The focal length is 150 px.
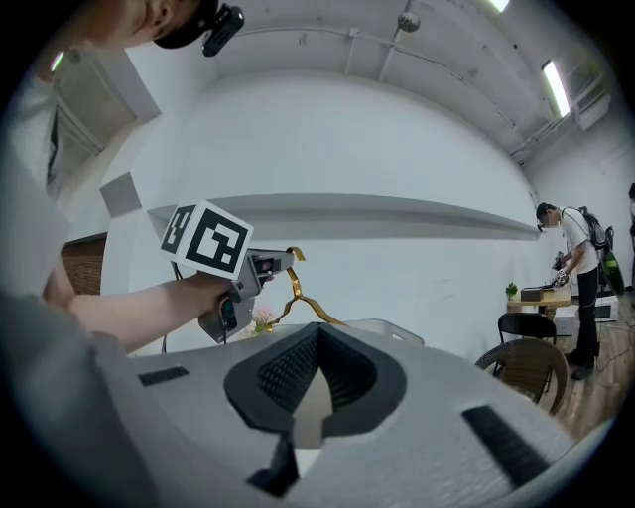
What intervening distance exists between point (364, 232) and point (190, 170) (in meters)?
0.970

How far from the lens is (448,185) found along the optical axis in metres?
0.716

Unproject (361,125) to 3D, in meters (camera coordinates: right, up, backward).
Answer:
(0.268, 0.768, -0.753)

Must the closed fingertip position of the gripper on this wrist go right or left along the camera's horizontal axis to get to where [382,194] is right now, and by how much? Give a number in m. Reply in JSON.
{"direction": "right", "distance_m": 0.297}

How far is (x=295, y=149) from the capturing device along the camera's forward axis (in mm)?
650

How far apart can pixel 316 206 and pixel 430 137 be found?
1.102 m

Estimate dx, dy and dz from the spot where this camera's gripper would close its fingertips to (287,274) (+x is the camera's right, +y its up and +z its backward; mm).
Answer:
(-135, -61, -561)

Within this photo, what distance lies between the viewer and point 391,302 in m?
0.685

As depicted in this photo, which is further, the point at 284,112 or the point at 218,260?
the point at 284,112

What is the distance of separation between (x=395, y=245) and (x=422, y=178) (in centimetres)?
41.8

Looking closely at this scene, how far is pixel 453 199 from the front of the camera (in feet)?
2.263

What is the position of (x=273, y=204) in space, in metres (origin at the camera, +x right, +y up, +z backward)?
(-0.210, 0.206, -0.664)

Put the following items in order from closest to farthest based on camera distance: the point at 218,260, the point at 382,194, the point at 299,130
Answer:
the point at 218,260
the point at 382,194
the point at 299,130

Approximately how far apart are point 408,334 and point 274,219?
700 millimetres

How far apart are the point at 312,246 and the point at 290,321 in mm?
360

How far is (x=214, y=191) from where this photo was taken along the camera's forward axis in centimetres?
56.1

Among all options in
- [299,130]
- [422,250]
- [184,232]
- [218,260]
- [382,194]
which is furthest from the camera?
[422,250]

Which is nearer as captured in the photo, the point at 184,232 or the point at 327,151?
the point at 184,232

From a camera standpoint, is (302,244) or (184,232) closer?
(184,232)

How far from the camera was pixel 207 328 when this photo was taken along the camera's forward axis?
178 mm

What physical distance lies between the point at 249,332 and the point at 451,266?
1153 millimetres

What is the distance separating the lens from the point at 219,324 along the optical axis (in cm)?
17.3

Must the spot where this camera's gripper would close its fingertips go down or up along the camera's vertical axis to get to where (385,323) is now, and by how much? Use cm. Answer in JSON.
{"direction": "down", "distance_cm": 17.9}

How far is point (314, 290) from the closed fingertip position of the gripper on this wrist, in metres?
0.575

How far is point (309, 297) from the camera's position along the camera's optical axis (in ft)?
2.151

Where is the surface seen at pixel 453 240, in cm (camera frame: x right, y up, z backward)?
(92.2, 5.9, -81.3)

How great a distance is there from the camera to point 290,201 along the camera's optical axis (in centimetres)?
64.8
